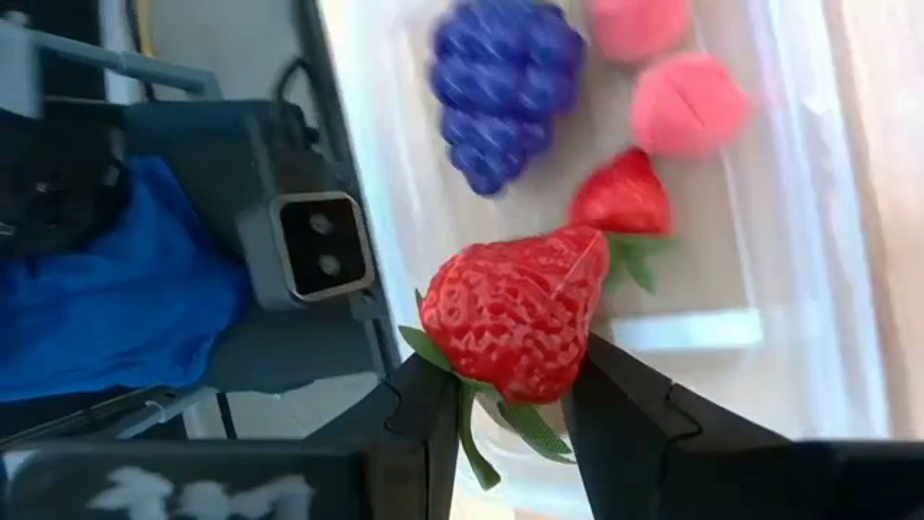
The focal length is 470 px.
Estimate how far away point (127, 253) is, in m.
0.561
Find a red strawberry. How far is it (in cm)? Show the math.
Location: (508, 305)
Edges: (431, 283), (589, 325)
Size in pixels = √((589 − 431)² + (325 − 283)²) = 163 px
Real size ≈ 2.9 cm
Depth = focal length × real size / size in pixels = 470 × 2.9 / 163 = 8.4 cm
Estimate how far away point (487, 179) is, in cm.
15.6
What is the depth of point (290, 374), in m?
0.669
